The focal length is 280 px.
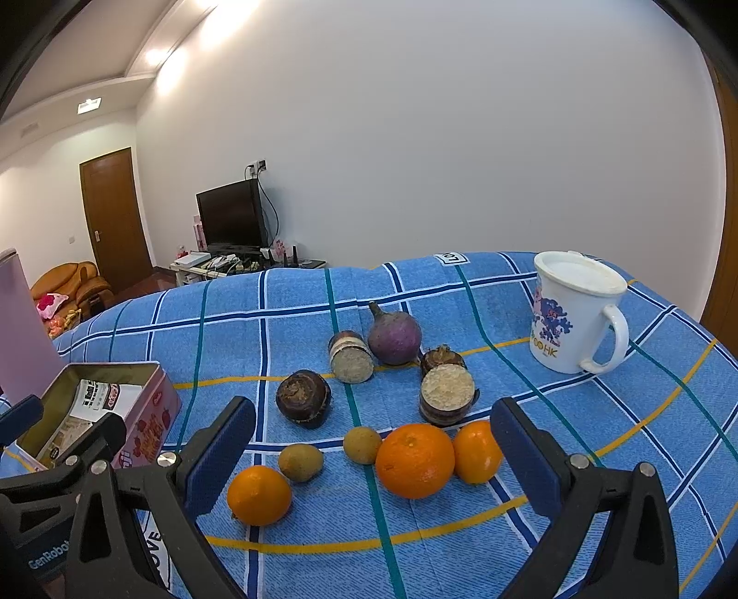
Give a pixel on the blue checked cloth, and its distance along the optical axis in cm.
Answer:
(461, 294), 30.9 cm

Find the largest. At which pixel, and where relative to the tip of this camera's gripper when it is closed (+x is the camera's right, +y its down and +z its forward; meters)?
(414, 461), offset (0.022, 0.042, 0.011)

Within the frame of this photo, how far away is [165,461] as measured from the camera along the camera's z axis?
0.059m

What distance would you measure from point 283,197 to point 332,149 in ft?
1.517

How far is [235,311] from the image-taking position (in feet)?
0.970

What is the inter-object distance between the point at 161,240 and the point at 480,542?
4.083m

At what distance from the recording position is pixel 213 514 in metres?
0.128

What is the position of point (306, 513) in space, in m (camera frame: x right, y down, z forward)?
(-0.041, 0.121, 0.141)

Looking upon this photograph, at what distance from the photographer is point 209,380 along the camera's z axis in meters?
0.248

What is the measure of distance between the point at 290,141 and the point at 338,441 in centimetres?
165.1

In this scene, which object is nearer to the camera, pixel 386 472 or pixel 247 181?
pixel 386 472

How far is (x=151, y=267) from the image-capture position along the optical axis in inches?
129.00

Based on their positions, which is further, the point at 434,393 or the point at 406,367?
the point at 406,367

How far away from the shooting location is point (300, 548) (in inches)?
4.66

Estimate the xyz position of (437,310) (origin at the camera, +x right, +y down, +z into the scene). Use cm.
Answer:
(7.1, -0.8, 30.3)

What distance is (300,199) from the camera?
1495mm

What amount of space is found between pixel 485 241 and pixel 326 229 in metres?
0.850

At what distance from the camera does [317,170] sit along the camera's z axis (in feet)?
4.455

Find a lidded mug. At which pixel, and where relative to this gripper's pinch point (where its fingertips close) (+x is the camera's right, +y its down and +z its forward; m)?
[574,314], offset (0.172, -0.039, 0.069)

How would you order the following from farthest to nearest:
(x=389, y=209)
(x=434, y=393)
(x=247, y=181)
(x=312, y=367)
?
(x=247, y=181) > (x=389, y=209) > (x=312, y=367) > (x=434, y=393)
